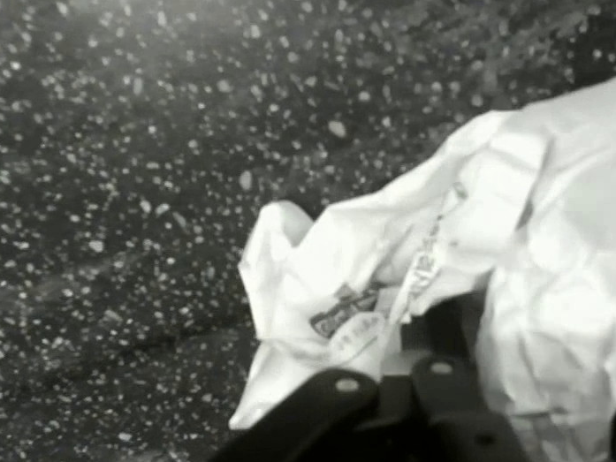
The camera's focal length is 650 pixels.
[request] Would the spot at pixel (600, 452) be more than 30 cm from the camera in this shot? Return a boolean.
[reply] False
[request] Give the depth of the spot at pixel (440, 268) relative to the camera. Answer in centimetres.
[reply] 13.0 cm.
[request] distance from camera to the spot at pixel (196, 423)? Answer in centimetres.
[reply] 20.6 cm.
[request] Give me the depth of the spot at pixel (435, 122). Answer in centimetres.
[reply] 15.0 cm.
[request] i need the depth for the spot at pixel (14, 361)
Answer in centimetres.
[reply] 20.8 cm.
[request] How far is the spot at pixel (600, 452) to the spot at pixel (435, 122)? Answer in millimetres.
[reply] 80 mm.
